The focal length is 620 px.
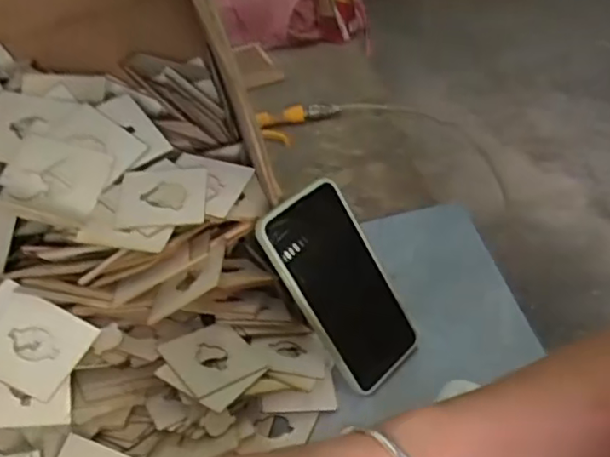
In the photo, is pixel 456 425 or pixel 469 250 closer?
pixel 456 425

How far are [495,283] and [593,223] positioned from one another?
1.262 meters

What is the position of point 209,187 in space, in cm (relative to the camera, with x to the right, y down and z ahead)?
(-7.0, -3.0, 50.0)

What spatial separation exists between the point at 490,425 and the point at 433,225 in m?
0.390

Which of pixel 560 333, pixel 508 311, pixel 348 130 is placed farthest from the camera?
pixel 560 333

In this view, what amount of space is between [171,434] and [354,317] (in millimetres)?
169

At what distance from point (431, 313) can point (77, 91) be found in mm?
358

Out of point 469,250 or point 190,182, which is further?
point 469,250

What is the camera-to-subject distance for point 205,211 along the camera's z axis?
48.0 centimetres

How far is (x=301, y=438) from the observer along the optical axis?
0.490 metres

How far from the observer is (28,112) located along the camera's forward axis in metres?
0.536

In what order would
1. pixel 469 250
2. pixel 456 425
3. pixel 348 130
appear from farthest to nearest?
pixel 348 130
pixel 469 250
pixel 456 425

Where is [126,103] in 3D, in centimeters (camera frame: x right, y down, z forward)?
(-14.1, -10.0, 55.0)

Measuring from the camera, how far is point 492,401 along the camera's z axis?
0.309 m

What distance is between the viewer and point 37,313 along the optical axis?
0.478 meters

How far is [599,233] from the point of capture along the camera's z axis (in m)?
1.621

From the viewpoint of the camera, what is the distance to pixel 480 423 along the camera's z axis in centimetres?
29.9

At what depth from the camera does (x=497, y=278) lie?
0.579m

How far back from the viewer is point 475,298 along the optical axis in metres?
0.571

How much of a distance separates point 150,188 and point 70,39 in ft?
0.697

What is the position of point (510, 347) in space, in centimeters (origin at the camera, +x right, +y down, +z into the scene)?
(18.0, 10.5, 51.6)

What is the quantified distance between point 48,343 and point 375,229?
0.347m

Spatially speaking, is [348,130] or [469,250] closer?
[469,250]
